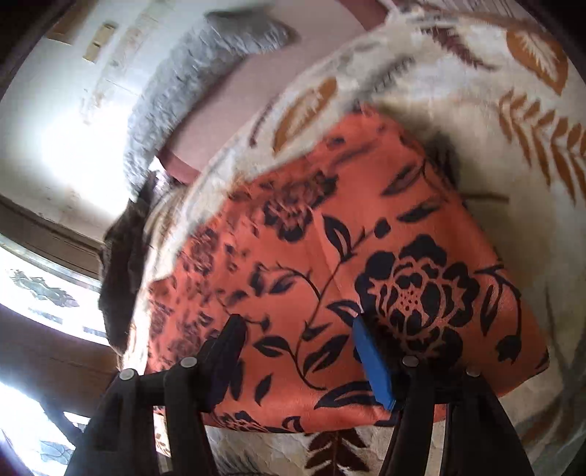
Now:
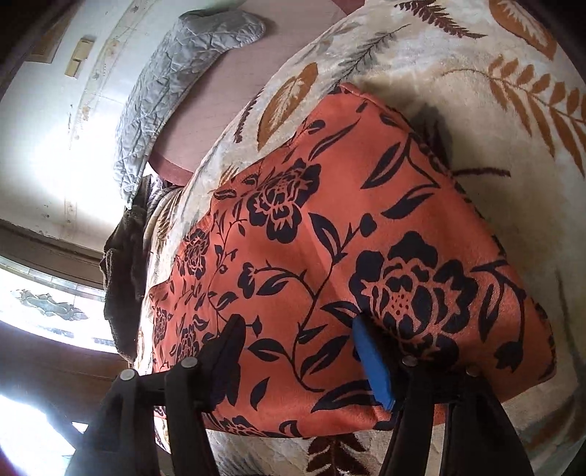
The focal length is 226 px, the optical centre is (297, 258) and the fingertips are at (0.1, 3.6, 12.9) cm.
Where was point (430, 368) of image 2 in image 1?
[433, 366]
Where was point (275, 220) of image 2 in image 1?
[288, 222]
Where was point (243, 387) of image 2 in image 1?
[247, 383]
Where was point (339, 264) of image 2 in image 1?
[347, 264]
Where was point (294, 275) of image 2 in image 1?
[300, 275]
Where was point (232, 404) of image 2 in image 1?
[235, 399]
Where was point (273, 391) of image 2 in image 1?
[277, 387]
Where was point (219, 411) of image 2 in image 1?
[221, 406]
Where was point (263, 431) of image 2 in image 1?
[265, 426]
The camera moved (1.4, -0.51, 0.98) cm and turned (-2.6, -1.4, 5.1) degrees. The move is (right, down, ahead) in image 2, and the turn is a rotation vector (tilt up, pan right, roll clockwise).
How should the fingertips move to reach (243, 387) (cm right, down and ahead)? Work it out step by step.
Same point in image 1: (247, 383)
Lens distortion: too large to triangulate
Depth by eye: about 13.3 cm
Right of the camera: about -3.7 cm
Down from the camera: about 8.9 cm
Offset = (right, down, depth) - fingertips = (-3.7, 8.9, 13.3) - (0.1, 3.6, 12.9) = (-3.8, 5.3, 0.4) cm
Between the fingers? no
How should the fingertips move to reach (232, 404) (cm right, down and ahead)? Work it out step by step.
Same point in image 1: (235, 399)
Lens distortion: too large to triangulate
Depth by eye: about 13.3 cm
Right of the camera: about -4.7 cm
Down from the camera: about 10.6 cm
Offset = (right, down, depth) - fingertips = (-4.7, 10.6, 13.3) - (0.1, 3.6, 12.9) = (-4.8, 7.0, 0.4) cm
Between the fingers? no
